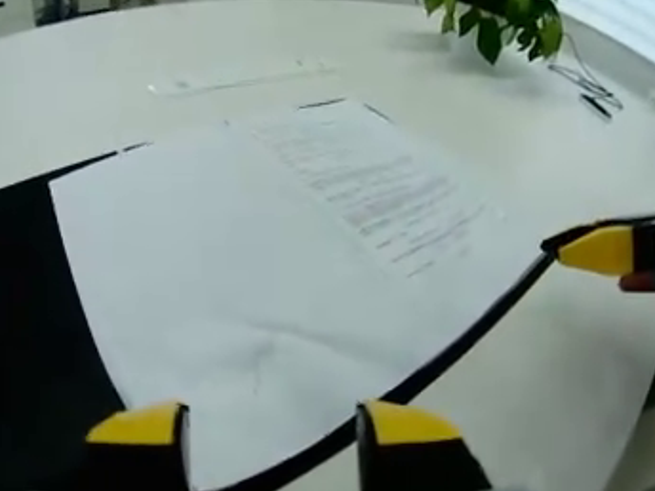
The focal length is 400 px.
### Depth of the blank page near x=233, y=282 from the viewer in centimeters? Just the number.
25.3

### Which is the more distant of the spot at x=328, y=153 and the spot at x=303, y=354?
spot at x=328, y=153

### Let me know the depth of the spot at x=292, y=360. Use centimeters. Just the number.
21.9

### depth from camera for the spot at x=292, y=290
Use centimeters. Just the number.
25.6

